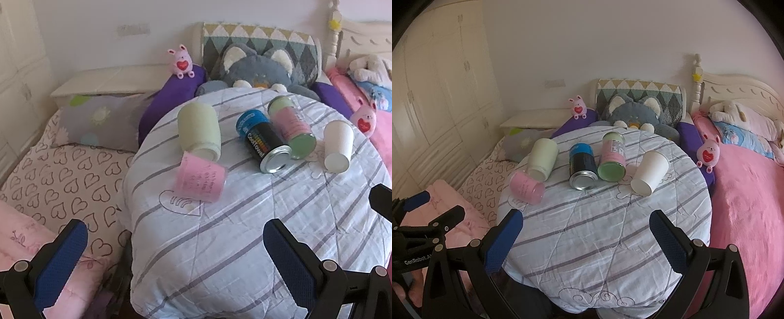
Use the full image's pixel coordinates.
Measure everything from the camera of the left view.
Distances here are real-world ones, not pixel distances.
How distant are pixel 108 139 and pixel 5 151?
3.531 ft

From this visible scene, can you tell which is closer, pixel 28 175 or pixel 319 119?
pixel 319 119

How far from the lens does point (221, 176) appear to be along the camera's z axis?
0.965 feet

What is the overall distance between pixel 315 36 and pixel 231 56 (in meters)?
0.609

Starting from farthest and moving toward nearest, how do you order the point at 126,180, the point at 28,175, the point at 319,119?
1. the point at 28,175
2. the point at 319,119
3. the point at 126,180

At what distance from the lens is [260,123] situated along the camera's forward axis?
0.364 m

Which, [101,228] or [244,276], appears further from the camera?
[101,228]

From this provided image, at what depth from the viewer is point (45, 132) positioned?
1.218 meters

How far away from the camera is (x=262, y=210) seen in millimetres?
306

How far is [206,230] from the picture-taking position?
0.287m

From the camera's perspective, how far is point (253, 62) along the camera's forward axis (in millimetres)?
951

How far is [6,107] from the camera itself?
45.01 inches

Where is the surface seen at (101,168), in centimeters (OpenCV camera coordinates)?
(-46.4, 4.4, 97.2)

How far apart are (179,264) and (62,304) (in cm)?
43.7

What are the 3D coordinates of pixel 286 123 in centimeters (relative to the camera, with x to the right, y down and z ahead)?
(17.5, -6.9, 37.8)

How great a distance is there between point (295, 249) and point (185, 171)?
22.0 cm

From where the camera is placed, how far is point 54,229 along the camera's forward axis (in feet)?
2.373
